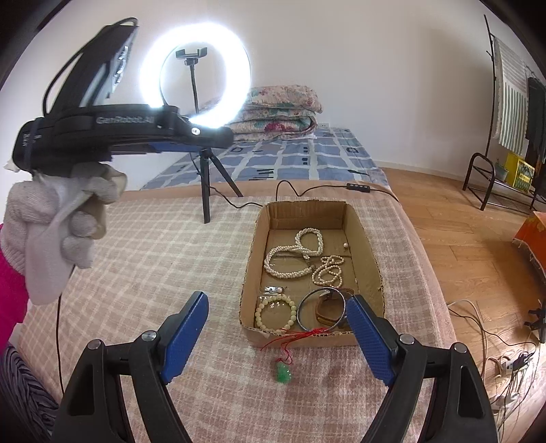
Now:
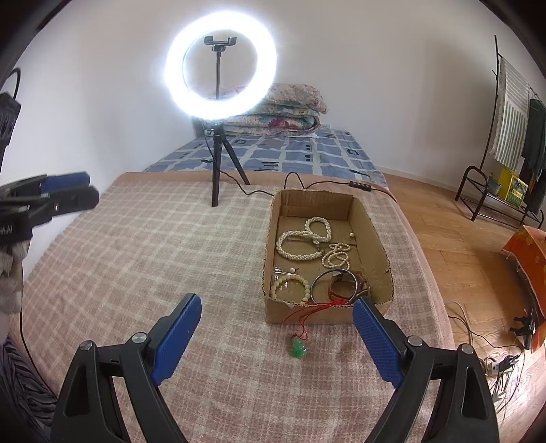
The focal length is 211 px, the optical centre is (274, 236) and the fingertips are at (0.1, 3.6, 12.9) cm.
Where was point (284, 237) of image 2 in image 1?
[273, 254]
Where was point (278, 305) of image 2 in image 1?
[255, 334]
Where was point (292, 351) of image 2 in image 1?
[276, 376]
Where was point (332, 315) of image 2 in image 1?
[315, 341]
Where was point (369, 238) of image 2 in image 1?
[362, 250]
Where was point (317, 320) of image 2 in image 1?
[301, 345]
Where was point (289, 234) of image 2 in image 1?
[278, 250]
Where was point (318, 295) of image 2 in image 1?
[305, 317]
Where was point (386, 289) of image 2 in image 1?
[379, 309]
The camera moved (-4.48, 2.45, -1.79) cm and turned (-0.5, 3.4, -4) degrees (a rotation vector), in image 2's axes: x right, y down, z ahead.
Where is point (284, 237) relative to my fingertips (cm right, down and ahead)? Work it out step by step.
In image 1: (273, 254)
Lens distortion: small
Corrected for the turn = (273, 254) rotated by (0.5, -3.4, 4) degrees = (259, 252)
Parallax in x = 259 - 284 = -25 px
Pixels from centre = 259 - 274 = -15 px
Depth = (focal length × move right - pixels from centre × move ahead) / parallax = (211 × (-4.48) - (-15) × (-1.79)) / (-25) = (-945.28 - 26.85) / (-25) = -972.13 / (-25) = 38.9 cm
Right of the camera = (x - centre x) × depth / focal length = (284 - 274) × 38.9 / 211 = 1.8 cm
Down from the camera = (y - centre y) × depth / focal length = (237 - 236) × 38.9 / 211 = 0.2 cm
Offset = (right, down, depth) - fingertips = (1.8, 0.2, 38.9) - (0.1, 3.6, 12.9) = (1.7, -3.4, 26.0) cm
Between the fingers? no
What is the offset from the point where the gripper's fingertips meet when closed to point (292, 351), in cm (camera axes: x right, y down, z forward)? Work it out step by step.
In image 1: (276, 376)
Lens distortion: too large to triangulate
Depth ≈ 23.5 cm
Right of the camera ≈ 2.2 cm
Down from the camera ≈ 14.4 cm
Offset = (right, down, depth) - fingertips = (2.2, 14.4, 23.5) - (0.1, 3.6, 12.9) = (2.1, 10.8, 10.6) cm
Between the fingers? no
